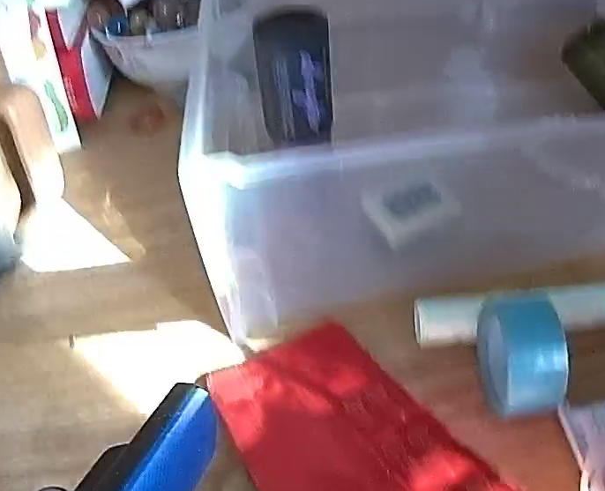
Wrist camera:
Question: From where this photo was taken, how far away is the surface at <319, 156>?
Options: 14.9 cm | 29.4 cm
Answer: 14.9 cm

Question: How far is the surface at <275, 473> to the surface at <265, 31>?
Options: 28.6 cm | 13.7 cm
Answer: 13.7 cm

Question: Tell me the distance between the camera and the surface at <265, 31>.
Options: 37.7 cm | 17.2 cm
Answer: 17.2 cm

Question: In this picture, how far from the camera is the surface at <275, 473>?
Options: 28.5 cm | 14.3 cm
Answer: 14.3 cm

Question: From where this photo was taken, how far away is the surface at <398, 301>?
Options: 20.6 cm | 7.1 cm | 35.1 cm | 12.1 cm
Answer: 20.6 cm

